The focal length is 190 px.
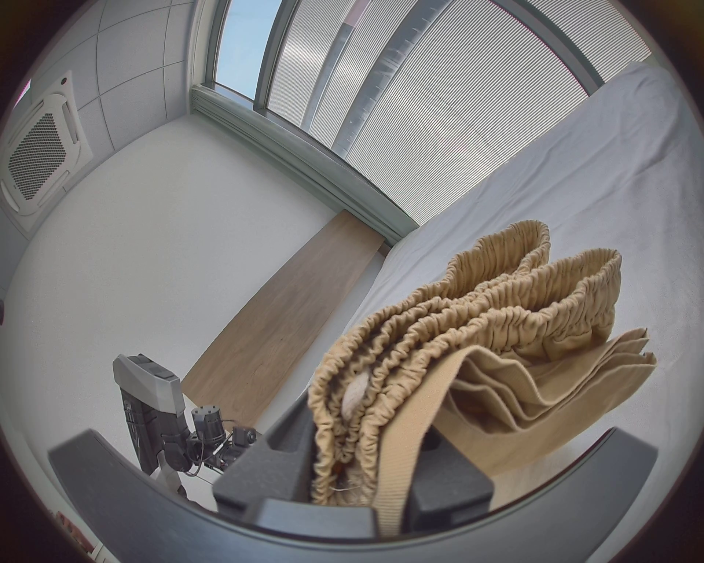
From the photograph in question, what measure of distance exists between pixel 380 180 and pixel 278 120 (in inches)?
38.36

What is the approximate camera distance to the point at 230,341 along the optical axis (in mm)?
795

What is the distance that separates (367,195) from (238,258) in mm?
896

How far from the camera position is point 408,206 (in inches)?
48.48

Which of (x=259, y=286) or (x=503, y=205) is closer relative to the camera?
(x=503, y=205)

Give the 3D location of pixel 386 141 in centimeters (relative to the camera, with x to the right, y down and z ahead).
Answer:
(21.3, -86.1, 99.7)

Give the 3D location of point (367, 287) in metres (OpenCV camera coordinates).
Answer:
(0.103, 0.038, 1.218)

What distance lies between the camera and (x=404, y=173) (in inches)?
42.76

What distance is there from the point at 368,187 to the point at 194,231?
1134 mm

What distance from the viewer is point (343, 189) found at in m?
1.222

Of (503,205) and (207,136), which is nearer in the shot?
(503,205)

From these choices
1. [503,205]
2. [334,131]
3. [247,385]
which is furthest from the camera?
[334,131]

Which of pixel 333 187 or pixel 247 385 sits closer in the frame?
pixel 247 385

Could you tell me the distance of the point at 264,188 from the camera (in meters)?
1.241

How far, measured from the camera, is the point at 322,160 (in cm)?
113.7

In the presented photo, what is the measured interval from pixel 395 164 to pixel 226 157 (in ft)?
4.300

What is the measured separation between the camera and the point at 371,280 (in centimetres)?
125.0

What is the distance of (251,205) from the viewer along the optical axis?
1.150 meters

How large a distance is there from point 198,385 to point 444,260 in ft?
3.784

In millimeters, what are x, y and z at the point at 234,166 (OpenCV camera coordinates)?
(-910, -887, 1190)

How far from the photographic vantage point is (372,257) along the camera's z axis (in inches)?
51.19

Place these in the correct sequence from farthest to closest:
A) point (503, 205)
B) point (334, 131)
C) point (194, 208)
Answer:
1. point (334, 131)
2. point (194, 208)
3. point (503, 205)

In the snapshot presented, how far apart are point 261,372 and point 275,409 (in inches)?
7.69
